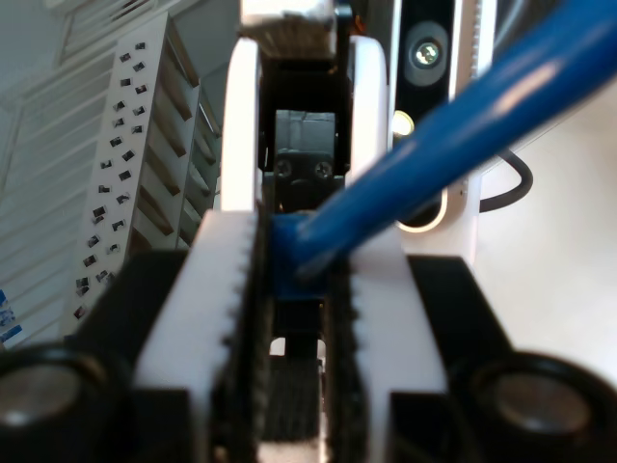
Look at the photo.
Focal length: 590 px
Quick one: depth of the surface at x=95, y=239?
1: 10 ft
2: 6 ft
1
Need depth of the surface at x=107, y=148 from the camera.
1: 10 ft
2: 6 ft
1
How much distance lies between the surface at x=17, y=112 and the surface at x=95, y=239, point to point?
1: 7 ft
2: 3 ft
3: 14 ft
2
